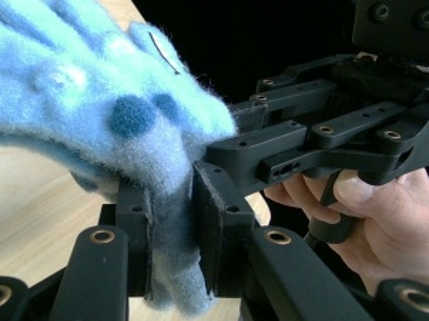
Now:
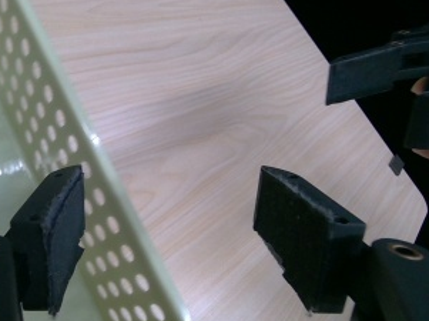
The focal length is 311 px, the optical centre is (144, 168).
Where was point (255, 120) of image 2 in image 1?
hidden
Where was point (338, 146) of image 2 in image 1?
hidden
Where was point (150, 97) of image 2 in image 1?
out of view
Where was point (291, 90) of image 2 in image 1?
hidden
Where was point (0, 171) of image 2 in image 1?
out of view
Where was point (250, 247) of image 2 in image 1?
hidden
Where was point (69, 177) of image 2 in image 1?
on the gripper
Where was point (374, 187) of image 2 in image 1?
hidden
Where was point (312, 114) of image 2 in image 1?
hidden
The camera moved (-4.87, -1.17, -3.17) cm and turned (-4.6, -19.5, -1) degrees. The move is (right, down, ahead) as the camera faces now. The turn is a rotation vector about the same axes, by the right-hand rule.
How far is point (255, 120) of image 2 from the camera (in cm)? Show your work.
Match in image 1: hidden, so can't triangulate
Depth: about 35.7 cm
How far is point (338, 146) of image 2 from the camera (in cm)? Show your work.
Match in image 1: hidden, so can't triangulate
Depth: about 42.5 cm
